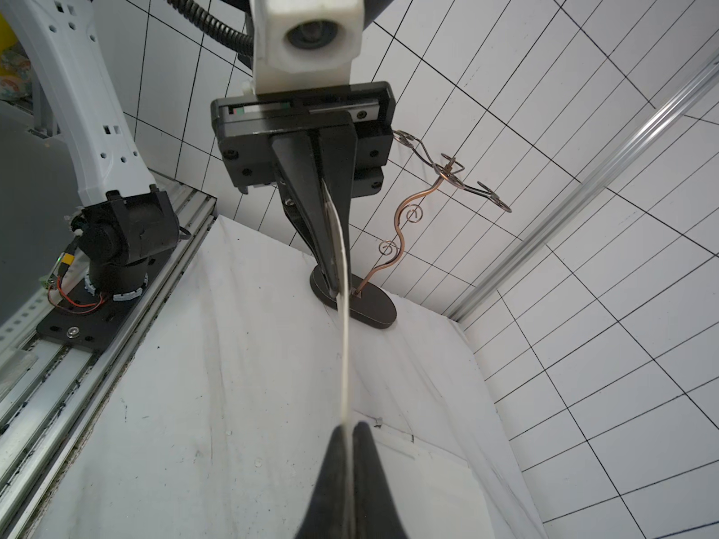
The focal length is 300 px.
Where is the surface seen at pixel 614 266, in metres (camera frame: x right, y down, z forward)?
(0.514, -0.006, 0.630)

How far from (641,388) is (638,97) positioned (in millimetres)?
527

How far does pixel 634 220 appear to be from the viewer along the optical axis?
0.630 m

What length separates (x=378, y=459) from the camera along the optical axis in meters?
0.079

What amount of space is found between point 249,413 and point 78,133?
35.2 centimetres

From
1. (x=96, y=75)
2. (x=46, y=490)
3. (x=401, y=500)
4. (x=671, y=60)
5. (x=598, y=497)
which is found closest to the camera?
(x=46, y=490)

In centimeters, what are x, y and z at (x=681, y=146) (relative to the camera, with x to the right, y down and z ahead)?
(62.6, -22.4, 61.3)

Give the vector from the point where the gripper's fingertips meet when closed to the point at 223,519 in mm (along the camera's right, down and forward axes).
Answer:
(-140, 194, 215)

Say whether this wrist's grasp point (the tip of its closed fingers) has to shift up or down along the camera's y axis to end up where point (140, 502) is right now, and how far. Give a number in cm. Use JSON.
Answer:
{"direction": "down", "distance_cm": 15.9}

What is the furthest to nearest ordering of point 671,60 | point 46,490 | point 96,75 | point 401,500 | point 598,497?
point 671,60 → point 598,497 → point 401,500 → point 96,75 → point 46,490

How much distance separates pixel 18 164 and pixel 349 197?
1.995 ft

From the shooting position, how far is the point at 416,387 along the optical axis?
0.623 metres

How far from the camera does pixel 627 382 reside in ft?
1.774

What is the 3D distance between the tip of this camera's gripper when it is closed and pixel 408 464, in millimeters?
445

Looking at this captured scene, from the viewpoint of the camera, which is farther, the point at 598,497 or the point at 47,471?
the point at 598,497

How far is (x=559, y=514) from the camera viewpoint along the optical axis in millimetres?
546

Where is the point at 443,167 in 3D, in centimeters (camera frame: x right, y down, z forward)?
(18.0, -20.8, 66.5)

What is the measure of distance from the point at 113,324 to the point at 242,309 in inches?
6.85

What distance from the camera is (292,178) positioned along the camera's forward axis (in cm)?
15.8

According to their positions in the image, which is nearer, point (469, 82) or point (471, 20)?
point (471, 20)

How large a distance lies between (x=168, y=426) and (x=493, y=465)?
1.886 feet

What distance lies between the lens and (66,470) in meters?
0.272

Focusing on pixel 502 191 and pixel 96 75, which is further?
pixel 502 191

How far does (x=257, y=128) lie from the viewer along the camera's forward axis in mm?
158

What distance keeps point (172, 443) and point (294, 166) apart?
0.335m

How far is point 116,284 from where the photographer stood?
0.372 meters

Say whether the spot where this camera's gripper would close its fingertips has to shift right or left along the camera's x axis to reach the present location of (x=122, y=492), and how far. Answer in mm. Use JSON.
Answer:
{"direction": "left", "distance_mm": 224}
